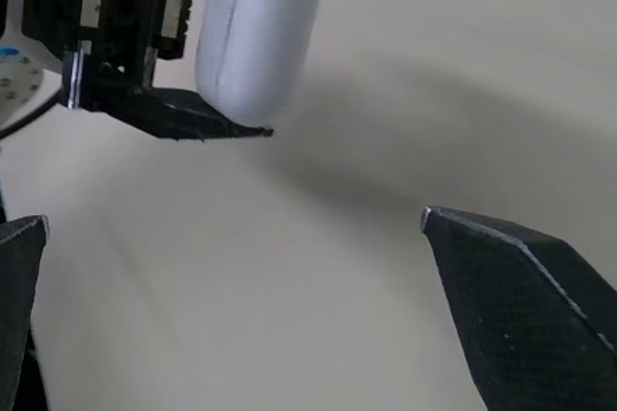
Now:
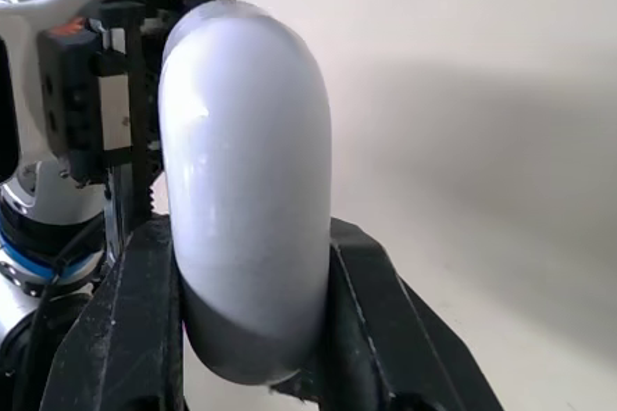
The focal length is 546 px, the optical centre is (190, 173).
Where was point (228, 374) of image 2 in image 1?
on the gripper
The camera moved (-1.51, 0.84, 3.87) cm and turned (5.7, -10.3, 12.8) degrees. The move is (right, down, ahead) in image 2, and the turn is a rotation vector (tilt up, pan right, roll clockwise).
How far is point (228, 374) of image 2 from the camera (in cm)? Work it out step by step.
Same point in image 1: it moves with the camera, so can't triangulate
Depth: about 7.1 cm
